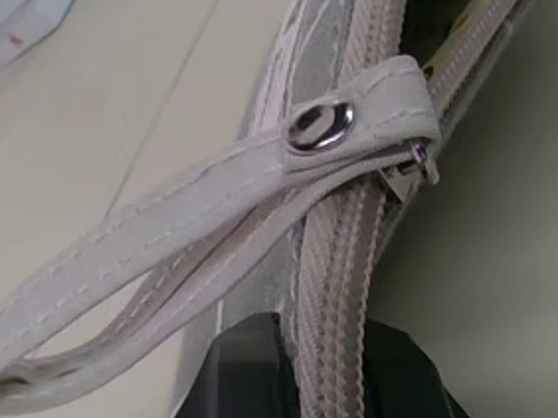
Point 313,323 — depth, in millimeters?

It's roughly 73 millimeters from the lens.

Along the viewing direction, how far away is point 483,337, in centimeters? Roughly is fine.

Roughly 15 centimeters.

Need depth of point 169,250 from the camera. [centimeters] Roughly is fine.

I'd estimate 9 centimeters.

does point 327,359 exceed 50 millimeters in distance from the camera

Yes

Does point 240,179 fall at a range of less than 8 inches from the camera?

Yes

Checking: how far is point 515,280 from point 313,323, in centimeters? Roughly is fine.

Estimated: 9 centimeters.

